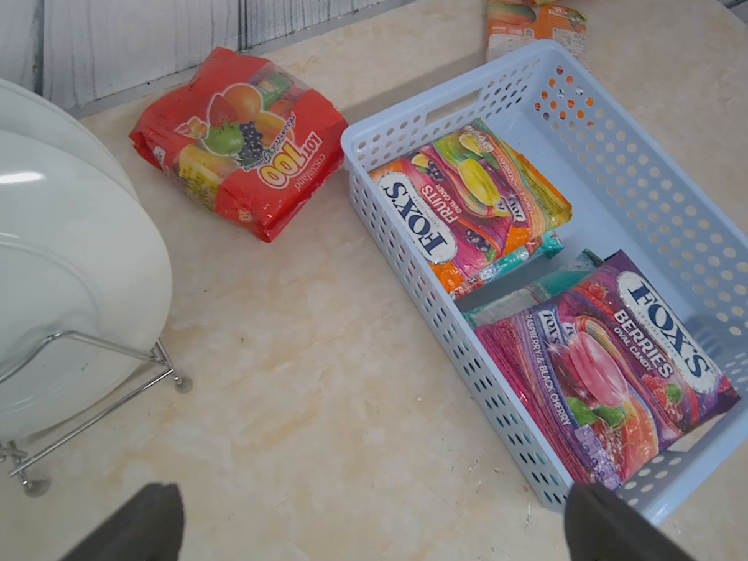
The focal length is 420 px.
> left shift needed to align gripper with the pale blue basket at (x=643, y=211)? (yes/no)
No.
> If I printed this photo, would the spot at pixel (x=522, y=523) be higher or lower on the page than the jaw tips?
Lower.
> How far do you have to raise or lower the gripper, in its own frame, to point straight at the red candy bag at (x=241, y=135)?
Up: 0.4 in.
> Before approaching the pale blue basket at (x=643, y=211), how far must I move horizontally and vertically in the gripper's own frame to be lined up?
Right: 10.6 in, down: 2.2 in.
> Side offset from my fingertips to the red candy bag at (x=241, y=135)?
Left: 4.2 in.
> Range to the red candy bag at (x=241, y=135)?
Approximately 14.8 in.
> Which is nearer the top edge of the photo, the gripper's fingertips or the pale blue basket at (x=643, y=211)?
The pale blue basket at (x=643, y=211).
